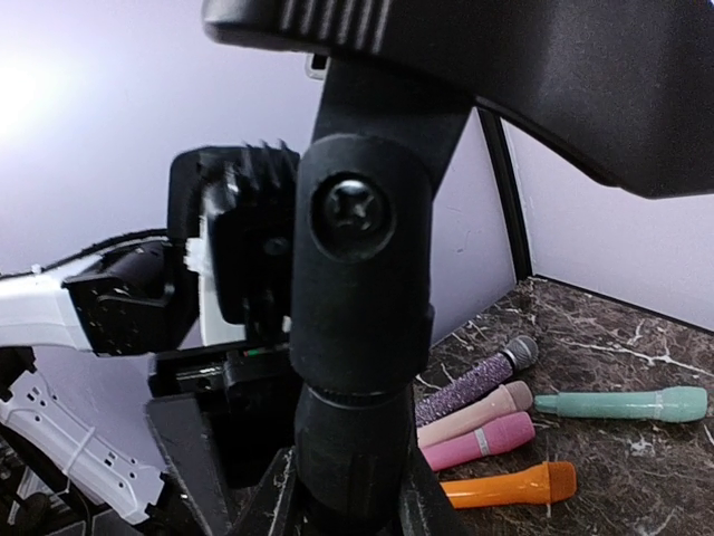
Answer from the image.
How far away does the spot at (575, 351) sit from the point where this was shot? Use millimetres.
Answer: 511 mm
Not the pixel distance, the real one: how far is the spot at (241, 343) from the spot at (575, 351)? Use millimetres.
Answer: 547 mm
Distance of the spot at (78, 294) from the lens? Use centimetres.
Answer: 19.4 cm
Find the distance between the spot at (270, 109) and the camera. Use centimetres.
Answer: 51.8 cm
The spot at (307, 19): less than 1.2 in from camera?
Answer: No
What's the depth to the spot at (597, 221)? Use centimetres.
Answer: 56.8 cm
